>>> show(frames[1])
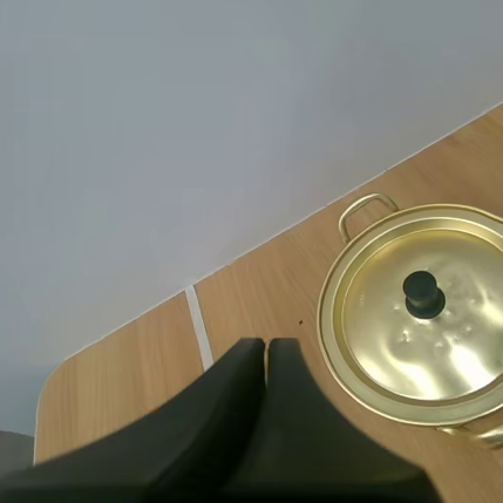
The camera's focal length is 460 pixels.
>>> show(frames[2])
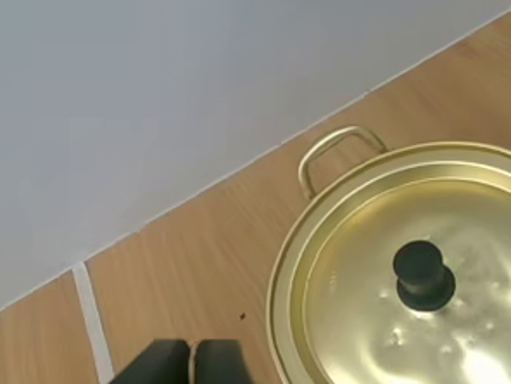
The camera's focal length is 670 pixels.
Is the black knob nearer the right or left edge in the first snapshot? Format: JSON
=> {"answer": "right"}
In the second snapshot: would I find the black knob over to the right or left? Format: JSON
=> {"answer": "right"}
